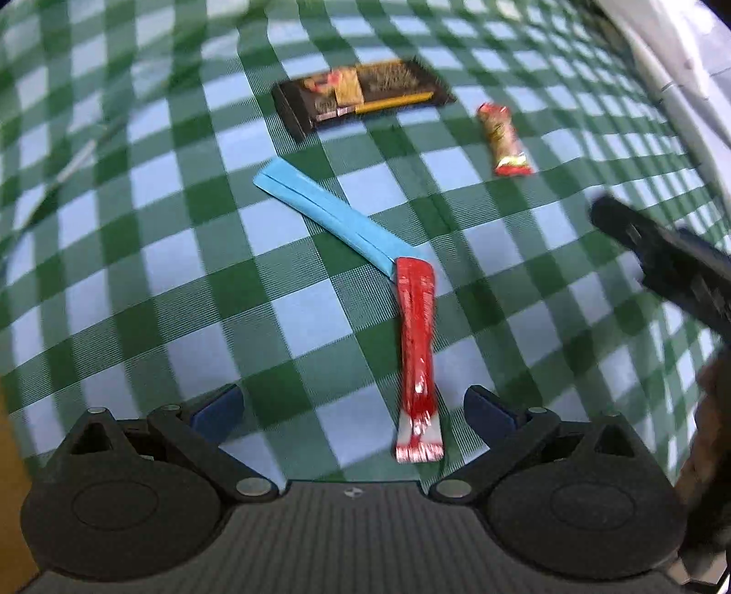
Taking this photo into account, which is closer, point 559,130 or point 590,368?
point 590,368

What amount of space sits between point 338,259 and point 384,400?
0.075m

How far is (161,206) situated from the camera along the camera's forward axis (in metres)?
0.170

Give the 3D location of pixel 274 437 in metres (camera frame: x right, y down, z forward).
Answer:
(-0.038, 0.062, 0.148)

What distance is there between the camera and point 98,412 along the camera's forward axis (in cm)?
7.7

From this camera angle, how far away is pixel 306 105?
18.2 centimetres

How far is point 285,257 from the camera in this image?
172mm

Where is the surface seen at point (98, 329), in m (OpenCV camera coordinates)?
(-0.142, 0.014, 0.148)

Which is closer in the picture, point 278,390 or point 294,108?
point 278,390

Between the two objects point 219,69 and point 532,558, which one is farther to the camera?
point 219,69

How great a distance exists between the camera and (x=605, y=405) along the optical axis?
6.64 inches

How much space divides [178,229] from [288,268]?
68 mm

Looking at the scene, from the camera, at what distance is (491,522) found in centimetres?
4.7

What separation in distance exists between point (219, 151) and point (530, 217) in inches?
7.98

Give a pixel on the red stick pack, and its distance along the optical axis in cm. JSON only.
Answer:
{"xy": [417, 357], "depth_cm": 15.8}

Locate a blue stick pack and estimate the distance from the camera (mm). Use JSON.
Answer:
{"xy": [329, 215], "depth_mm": 178}

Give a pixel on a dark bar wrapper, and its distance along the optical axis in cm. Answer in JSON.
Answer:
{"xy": [361, 94], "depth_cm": 18.8}

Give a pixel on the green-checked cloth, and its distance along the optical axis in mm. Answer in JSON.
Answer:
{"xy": [137, 283], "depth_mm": 158}

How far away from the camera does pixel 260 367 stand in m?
0.157

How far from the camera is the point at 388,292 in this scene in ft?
0.567

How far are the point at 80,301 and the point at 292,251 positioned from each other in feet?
0.432

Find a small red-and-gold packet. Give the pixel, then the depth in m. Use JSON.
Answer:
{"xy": [503, 140], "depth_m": 0.204}
